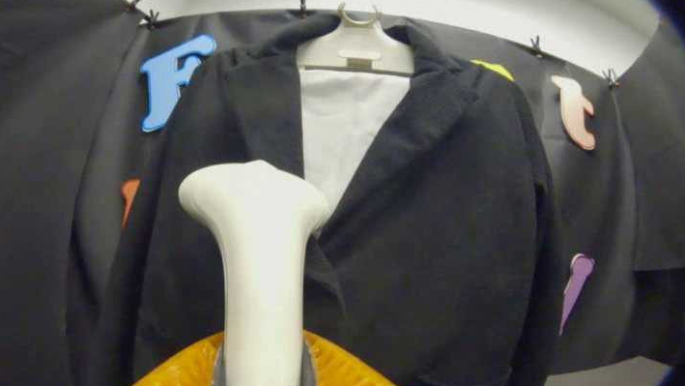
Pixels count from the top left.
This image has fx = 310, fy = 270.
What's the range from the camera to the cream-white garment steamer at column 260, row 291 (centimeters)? 11.7 centimeters
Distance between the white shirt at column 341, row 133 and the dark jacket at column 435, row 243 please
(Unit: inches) 5.3 inches
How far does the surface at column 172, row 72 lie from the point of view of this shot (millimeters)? 794 millimeters
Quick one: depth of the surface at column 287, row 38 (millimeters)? 314 millimeters
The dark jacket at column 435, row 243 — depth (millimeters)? 241 millimeters
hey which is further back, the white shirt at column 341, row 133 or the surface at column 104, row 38 The surface at column 104, row 38
